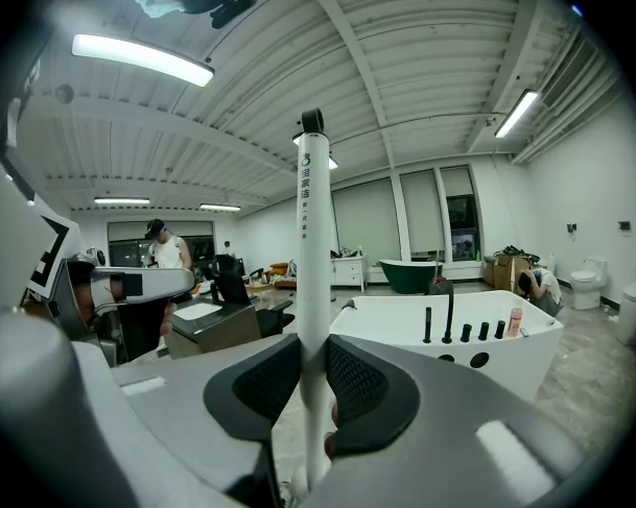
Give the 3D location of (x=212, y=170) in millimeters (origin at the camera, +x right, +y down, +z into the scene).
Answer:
(-1980, -1577, 2435)

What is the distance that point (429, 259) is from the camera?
3022 millimetres

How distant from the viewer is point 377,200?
3.44m

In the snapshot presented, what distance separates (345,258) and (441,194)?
8.074 feet

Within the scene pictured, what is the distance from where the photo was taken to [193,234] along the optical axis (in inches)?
171.85

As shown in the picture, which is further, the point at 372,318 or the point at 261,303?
the point at 261,303

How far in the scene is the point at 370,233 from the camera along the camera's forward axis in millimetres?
3613

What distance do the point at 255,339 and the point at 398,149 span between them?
368.3 centimetres

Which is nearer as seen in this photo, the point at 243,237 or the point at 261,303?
the point at 261,303

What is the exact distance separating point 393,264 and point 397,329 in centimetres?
176.9

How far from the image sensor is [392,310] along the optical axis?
124.4cm

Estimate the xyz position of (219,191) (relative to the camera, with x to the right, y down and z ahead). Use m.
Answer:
(-2.413, -1.548, 3.363)

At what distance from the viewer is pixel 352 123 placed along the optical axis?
1.87m

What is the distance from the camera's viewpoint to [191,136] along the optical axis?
1.27 meters

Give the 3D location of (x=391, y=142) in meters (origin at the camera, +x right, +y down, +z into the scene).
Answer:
(1.312, -2.003, 2.337)

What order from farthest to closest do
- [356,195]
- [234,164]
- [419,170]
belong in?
[356,195]
[419,170]
[234,164]

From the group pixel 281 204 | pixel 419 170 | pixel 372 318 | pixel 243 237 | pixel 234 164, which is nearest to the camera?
pixel 372 318

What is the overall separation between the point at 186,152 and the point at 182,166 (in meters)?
0.43

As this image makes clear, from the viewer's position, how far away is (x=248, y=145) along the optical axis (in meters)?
1.95

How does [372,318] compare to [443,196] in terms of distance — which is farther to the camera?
[443,196]

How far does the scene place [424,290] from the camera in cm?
254.7

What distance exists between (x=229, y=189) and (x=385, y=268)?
398.5cm

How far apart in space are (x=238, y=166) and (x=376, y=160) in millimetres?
2814
